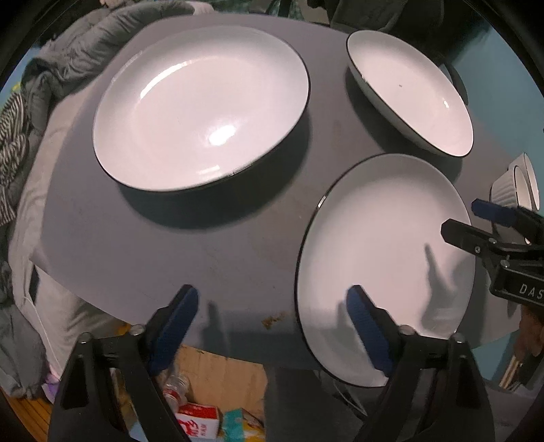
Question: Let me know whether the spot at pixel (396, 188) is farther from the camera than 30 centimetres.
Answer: no

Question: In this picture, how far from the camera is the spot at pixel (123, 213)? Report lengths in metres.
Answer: Close to 0.142 metres.

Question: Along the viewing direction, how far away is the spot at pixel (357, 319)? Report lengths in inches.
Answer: It's 3.6 inches away.

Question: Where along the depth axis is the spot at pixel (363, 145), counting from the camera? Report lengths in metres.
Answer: Maybe 0.164 metres.

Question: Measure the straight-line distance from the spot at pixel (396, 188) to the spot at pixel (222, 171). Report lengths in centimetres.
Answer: approx 13.4 centimetres

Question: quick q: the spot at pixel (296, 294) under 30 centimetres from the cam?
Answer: yes

